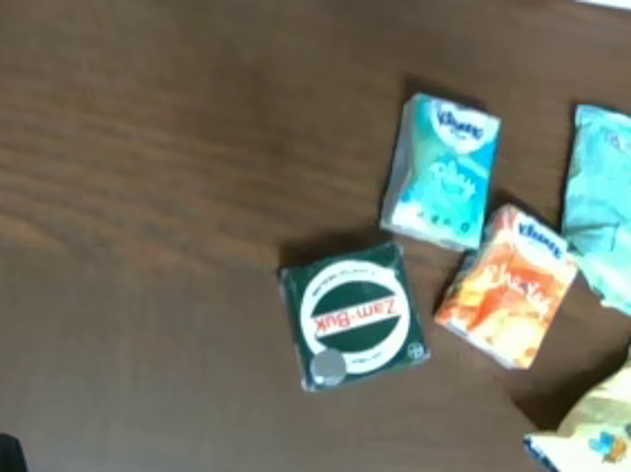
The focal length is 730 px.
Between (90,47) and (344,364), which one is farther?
(90,47)

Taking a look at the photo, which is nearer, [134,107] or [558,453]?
[558,453]

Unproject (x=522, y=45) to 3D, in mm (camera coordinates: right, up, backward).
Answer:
(127, 117, -432)

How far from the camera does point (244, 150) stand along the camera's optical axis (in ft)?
1.295

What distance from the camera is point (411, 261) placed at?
1.305ft

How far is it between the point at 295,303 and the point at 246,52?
0.476 feet

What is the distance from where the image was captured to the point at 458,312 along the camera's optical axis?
0.372m

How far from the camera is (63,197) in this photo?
0.377m

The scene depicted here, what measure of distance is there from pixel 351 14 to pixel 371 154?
8.5 centimetres

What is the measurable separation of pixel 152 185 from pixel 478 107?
19.0 centimetres

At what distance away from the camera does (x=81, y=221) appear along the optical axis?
1.235 feet

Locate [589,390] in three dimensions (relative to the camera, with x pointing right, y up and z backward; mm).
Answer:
(156, -88, -401)

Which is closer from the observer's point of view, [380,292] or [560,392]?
[380,292]

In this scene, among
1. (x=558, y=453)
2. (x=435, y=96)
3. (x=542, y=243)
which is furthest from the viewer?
(x=435, y=96)

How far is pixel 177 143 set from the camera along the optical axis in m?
0.390

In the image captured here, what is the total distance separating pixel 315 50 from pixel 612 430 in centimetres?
25.8

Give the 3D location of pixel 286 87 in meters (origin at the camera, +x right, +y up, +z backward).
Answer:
(-0.015, 0.082, -0.404)

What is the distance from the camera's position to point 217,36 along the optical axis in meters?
0.403

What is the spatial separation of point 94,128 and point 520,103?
0.793 feet

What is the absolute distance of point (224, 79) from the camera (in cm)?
40.0

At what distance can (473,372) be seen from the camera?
15.46 inches

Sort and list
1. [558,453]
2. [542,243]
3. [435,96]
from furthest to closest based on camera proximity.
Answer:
[435,96] → [542,243] → [558,453]

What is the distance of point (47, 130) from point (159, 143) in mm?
55
